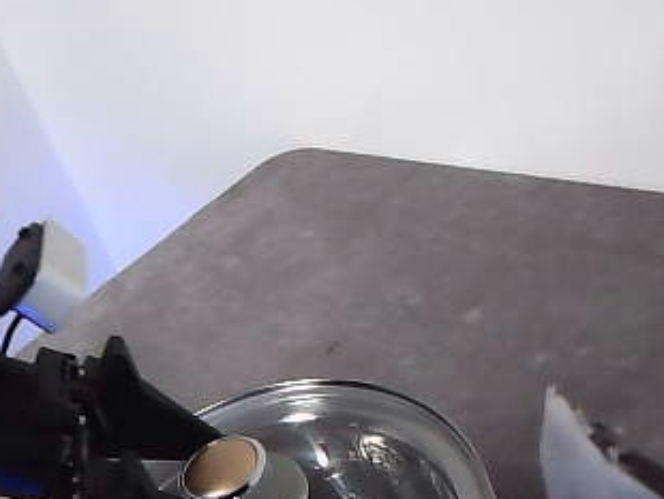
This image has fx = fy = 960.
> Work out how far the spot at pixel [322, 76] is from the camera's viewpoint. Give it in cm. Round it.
About 110 cm.
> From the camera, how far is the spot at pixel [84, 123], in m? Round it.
About 1.56 m.
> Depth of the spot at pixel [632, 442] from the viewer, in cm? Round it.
About 65 cm.
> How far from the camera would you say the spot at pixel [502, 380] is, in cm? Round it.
About 73 cm.
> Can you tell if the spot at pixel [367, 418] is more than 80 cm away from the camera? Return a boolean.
False
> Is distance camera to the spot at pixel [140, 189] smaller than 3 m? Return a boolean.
True
